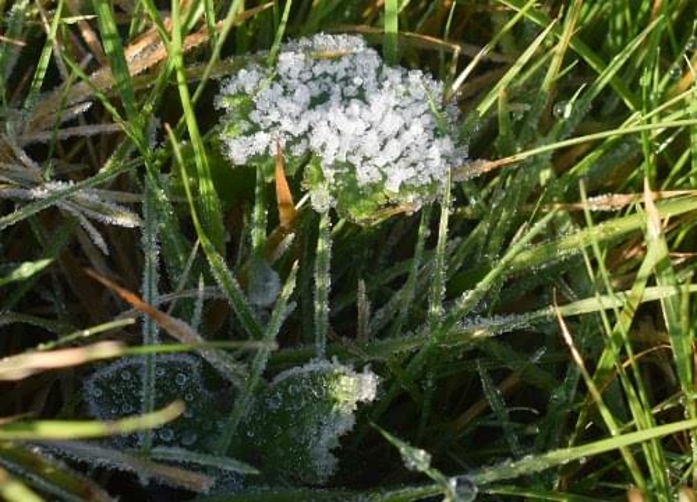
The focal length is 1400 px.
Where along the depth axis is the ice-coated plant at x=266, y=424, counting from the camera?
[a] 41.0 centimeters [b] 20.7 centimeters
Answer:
b
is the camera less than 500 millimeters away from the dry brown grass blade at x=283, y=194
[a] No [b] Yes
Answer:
b
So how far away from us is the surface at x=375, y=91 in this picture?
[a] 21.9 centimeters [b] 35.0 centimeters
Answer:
a
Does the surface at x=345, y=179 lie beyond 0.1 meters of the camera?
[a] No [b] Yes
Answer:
b
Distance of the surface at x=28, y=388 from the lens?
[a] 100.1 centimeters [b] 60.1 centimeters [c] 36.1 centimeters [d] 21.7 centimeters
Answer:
d
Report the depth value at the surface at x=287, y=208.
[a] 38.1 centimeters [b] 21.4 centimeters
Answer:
b
